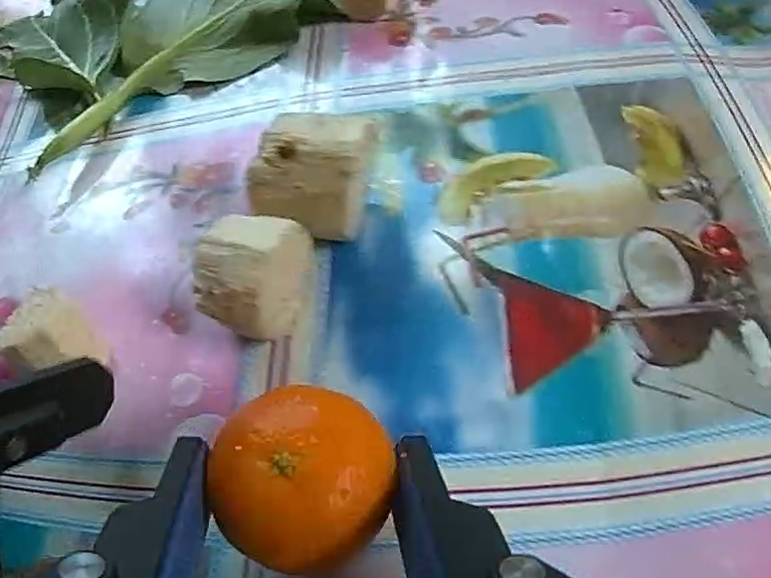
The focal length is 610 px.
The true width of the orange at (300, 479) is 3.4 centimeters.
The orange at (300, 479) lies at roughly 9.7 centimeters from the camera.
